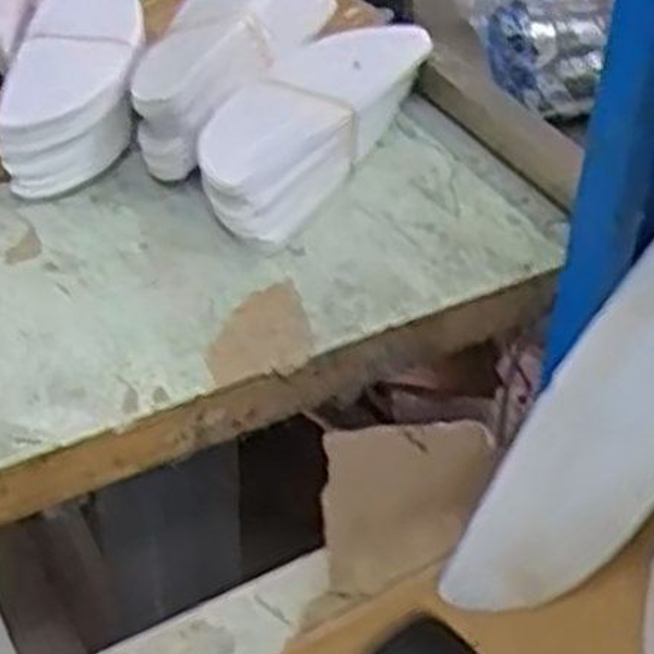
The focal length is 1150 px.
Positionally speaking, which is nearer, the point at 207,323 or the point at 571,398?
the point at 571,398

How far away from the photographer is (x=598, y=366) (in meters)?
0.545

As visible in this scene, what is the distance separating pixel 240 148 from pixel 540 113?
22.9 cm

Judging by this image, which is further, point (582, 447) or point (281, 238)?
point (281, 238)

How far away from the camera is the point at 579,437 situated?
0.549 metres

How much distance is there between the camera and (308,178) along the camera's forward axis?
27.88 inches

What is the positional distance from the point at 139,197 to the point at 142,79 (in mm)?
75

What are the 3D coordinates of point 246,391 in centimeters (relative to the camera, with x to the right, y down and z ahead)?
(-4.2, 3.4, 61.4)

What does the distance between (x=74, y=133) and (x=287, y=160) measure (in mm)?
144

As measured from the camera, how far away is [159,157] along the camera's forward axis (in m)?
0.731

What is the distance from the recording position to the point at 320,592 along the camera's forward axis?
22.90 inches

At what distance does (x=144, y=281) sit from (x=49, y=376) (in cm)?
9.2

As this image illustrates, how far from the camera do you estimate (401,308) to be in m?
0.658

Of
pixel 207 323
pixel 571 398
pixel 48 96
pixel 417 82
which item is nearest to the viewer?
pixel 571 398

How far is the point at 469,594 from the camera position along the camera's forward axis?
569mm

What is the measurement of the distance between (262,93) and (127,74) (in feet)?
0.304

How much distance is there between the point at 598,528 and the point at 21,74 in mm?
449

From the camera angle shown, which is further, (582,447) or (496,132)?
(496,132)

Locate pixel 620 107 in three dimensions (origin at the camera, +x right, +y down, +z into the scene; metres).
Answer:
(0.126, -0.094, 0.488)

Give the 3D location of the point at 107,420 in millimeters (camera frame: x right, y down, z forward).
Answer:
(-110, 47, 584)

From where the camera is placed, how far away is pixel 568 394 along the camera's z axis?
1.796 feet

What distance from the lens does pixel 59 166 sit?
28.76 inches

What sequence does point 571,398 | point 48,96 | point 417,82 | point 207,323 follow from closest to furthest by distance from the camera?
point 571,398, point 207,323, point 48,96, point 417,82
